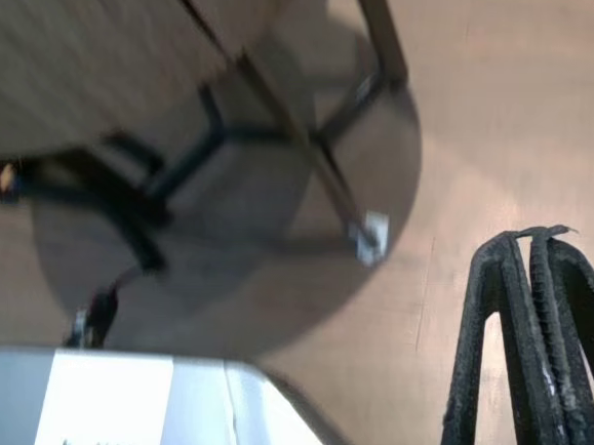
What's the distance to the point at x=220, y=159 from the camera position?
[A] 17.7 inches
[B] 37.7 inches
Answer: [B]
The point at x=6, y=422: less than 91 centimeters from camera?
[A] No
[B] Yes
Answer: [B]
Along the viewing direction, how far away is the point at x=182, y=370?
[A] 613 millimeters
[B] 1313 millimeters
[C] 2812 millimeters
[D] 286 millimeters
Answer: [A]
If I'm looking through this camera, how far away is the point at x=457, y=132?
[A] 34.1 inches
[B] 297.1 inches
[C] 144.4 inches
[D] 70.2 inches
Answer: [A]
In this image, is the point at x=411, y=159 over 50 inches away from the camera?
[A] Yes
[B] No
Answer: [B]
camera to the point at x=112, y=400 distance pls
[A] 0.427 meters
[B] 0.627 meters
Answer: [B]
